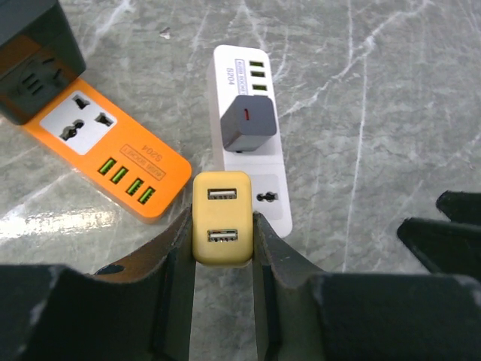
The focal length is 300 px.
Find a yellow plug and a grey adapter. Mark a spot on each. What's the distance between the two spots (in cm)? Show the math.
Yellow plug: pixel (223, 226), depth ≈ 12.3 cm
Grey adapter: pixel (248, 122), depth ≈ 19.0 cm
Difference across the image ≈ 5.8 cm
Depth difference = 19.0 − 12.3 = 6.7 cm
Distance = √(difference across the image² + depth difference²) = √(5.8² + 6.7²) = 8.9 cm
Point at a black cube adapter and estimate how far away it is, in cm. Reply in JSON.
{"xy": [30, 56], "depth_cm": 14.8}
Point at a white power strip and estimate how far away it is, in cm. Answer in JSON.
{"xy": [259, 161], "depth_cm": 22.4}
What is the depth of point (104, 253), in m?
0.20
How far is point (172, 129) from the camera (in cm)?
24.1
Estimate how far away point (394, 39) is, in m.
0.35
